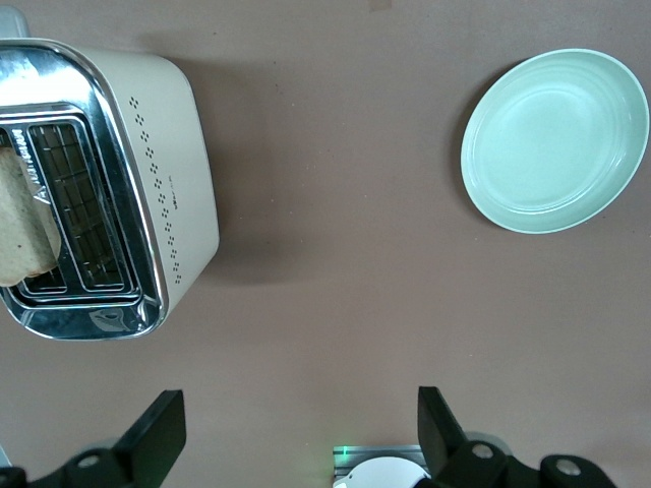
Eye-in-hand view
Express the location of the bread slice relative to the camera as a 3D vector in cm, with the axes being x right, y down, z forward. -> (-24.7, -0.8, 32.3)
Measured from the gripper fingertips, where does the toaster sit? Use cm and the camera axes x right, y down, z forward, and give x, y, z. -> (-15.7, -15.4, 12.1)
